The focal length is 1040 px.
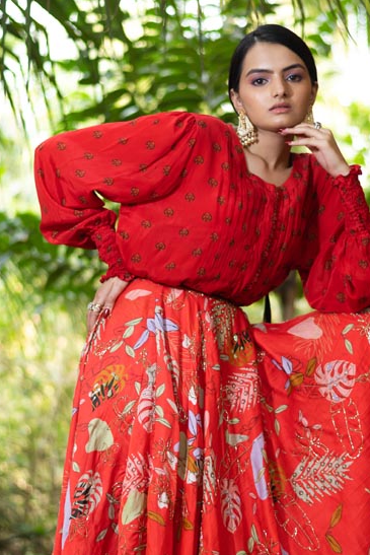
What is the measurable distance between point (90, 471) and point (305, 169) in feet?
2.69

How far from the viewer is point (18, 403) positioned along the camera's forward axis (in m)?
8.89

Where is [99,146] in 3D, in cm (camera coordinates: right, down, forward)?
(-17, -26, 209)

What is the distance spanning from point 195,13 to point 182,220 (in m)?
2.79

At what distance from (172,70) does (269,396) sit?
2.51m

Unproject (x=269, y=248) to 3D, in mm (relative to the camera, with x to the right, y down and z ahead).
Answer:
(173, -60, 2140)

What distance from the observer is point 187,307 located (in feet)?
6.65

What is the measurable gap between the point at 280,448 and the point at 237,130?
0.70 meters

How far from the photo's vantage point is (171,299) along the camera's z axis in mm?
2034

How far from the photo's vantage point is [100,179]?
208 centimetres

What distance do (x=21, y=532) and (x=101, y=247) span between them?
3.54 meters

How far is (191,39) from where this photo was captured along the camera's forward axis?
432 cm

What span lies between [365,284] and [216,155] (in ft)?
1.30

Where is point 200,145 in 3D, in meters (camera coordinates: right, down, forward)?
(0.03, -0.26, 2.10)

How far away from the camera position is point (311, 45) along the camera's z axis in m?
5.27

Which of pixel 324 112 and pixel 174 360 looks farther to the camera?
pixel 324 112

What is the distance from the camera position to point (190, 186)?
2.08m

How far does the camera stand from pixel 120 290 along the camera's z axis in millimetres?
2081

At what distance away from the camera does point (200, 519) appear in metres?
1.82

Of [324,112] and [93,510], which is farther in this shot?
[324,112]

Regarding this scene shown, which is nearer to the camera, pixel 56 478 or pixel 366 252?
pixel 366 252
